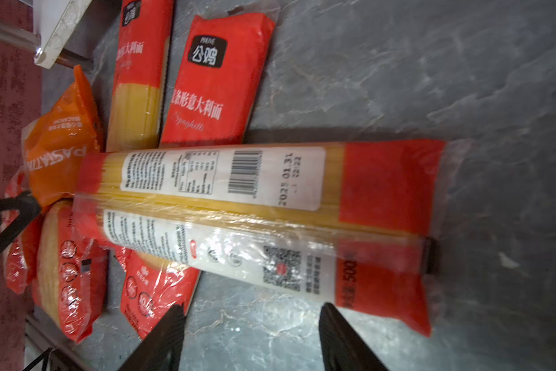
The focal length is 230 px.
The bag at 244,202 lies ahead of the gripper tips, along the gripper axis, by 2.6 inches.
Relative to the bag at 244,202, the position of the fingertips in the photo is lower.
